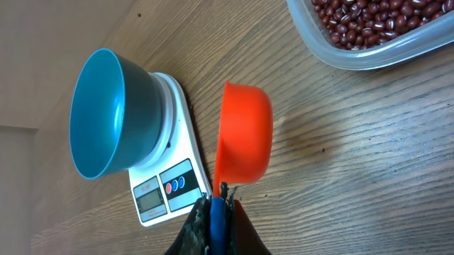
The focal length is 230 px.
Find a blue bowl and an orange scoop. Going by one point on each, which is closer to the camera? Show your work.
Blue bowl: pixel (106, 149), depth ≈ 35.5 cm
Orange scoop: pixel (245, 139), depth ≈ 12.5 cm
Comparison: 12.5 < 35.5
Closer to the camera: orange scoop
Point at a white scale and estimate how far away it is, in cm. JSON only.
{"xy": [167, 176], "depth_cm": 31.6}
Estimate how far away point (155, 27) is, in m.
0.42
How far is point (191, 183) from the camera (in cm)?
29.0
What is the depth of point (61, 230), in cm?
61.2
